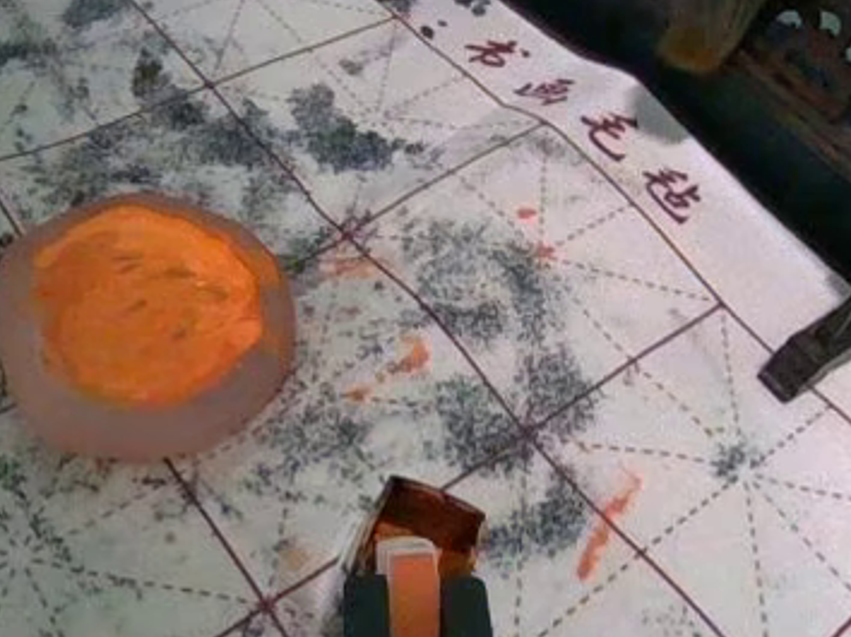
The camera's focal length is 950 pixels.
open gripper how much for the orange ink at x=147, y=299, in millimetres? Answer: The orange ink at x=147, y=299: about 73 mm.
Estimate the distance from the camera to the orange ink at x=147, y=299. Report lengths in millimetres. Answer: Roughly 306 mm from the viewpoint.
